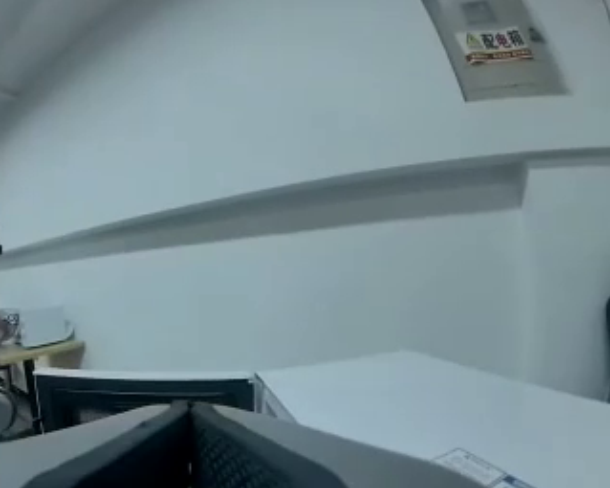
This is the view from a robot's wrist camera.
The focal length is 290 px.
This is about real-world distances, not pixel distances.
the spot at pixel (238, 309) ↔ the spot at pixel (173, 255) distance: 0.5 metres
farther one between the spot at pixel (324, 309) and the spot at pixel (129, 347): the spot at pixel (129, 347)
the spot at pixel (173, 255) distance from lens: 1.4 metres
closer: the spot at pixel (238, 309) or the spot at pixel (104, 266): the spot at pixel (238, 309)
